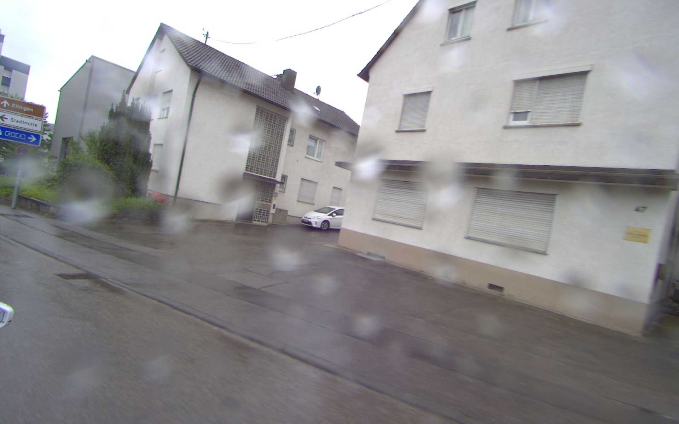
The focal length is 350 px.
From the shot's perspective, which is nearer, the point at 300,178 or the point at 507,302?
the point at 507,302

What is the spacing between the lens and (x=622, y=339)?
688 centimetres

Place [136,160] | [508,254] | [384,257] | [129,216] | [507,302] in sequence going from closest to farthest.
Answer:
[507,302] → [508,254] → [384,257] → [129,216] → [136,160]

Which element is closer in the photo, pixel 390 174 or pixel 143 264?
pixel 143 264

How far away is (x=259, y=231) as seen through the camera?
1642cm

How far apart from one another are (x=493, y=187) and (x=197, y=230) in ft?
37.0

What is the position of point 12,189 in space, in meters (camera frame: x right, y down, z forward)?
(-15.02, -1.42, 15.95)

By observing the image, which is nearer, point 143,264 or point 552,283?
point 143,264

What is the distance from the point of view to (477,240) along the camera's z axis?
33.4ft

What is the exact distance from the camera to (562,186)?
8.78 m

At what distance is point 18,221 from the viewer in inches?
435

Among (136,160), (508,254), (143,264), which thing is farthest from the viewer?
(136,160)

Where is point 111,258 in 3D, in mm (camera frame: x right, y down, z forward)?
(-4982, 772, 7593)

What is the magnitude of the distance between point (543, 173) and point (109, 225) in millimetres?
14015

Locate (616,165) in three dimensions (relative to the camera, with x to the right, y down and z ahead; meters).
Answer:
(6.37, -1.25, 8.07)

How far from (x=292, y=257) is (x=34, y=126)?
12276 millimetres

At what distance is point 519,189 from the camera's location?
9.49 m

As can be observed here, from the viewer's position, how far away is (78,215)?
13.2 meters

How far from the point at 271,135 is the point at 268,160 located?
1369mm

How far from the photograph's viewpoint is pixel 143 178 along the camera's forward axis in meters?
16.3

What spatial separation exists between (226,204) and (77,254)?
10.9m

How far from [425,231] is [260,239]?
6317 mm

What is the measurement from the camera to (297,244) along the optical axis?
517 inches
